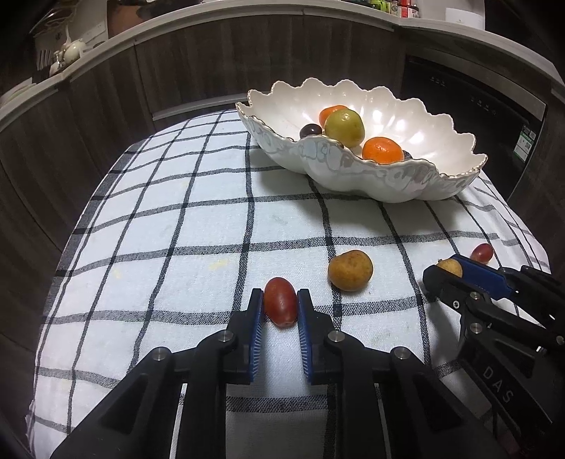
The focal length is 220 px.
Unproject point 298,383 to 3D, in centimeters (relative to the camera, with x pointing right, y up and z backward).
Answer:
(1.0, -7.6, -9.7)

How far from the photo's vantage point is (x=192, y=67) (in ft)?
1.74

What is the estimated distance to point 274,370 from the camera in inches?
4.02

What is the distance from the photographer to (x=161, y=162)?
24.4 cm

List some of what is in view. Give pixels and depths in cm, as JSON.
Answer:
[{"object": "black-and-white checked cloth", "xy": [176, 219], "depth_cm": 17.7}, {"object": "red grape", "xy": [280, 304], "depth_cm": 11.2}]

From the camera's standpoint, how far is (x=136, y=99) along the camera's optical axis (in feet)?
1.83

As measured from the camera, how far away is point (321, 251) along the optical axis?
0.504ft

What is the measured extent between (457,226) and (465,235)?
0.043ft

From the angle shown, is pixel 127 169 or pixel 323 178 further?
pixel 127 169

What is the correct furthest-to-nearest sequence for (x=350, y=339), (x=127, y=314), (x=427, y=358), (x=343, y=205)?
1. (x=343, y=205)
2. (x=127, y=314)
3. (x=427, y=358)
4. (x=350, y=339)

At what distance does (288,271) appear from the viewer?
14.4 centimetres

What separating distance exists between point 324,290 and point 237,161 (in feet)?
0.57

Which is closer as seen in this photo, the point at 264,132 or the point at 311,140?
the point at 311,140

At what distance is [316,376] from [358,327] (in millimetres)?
64

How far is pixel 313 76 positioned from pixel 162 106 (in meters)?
0.57

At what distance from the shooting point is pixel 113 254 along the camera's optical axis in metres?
0.15

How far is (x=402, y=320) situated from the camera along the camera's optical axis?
11.5 cm

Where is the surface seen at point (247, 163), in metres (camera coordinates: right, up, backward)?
(-0.036, 0.085, -0.230)
